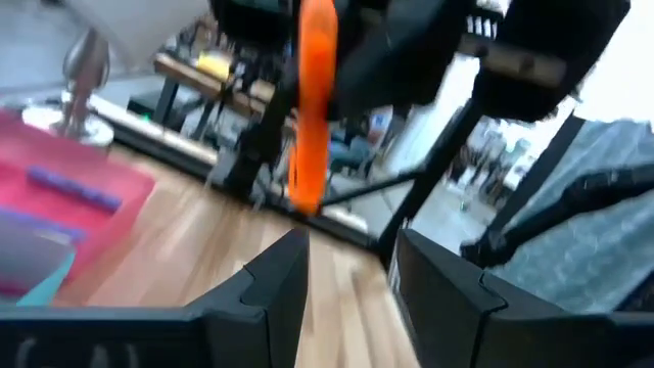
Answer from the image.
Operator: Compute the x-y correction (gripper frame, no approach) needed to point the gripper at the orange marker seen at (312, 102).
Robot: left: 0.016 m, up: 0.044 m
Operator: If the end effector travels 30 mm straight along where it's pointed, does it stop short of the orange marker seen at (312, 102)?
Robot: nope
